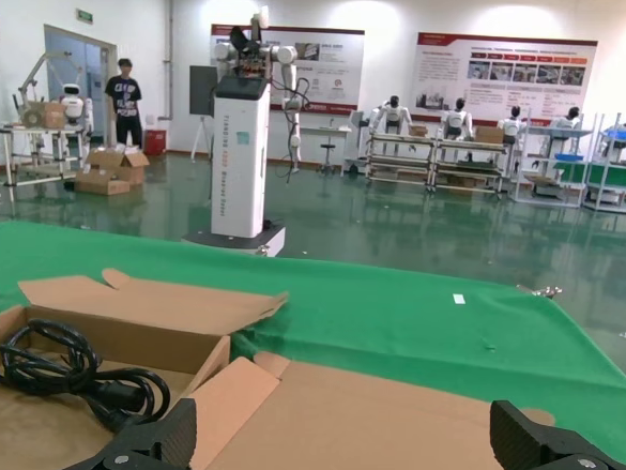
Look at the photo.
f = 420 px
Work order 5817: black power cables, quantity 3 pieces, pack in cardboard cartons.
> Under 4 meters from the camera, the spot at pixel (625, 119)?
no
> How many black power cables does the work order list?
The work order lists 3 pieces.
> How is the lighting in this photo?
Bright and even indoor lighting
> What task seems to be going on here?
Packing or unpacking a cable in a cardboard box
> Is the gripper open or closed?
The gripper is open, with its two dark fingers wide apart.
